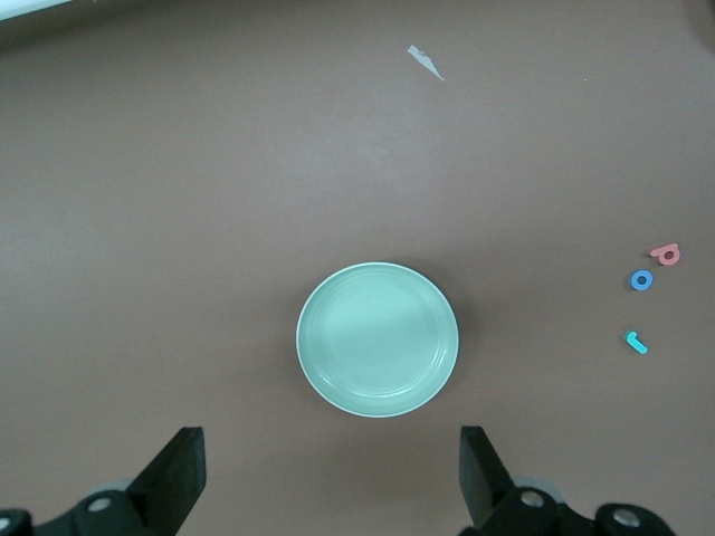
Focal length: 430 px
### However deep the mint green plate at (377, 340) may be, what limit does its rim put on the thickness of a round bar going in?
19 centimeters.

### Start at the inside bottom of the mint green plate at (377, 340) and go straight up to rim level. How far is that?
2 centimeters.

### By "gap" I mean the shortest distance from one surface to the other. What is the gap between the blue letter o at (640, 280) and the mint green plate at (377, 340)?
22 centimeters.

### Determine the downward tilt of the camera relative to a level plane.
81 degrees.

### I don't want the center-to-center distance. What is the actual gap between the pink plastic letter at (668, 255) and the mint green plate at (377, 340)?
24 centimeters.

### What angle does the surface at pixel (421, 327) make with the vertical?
86 degrees.

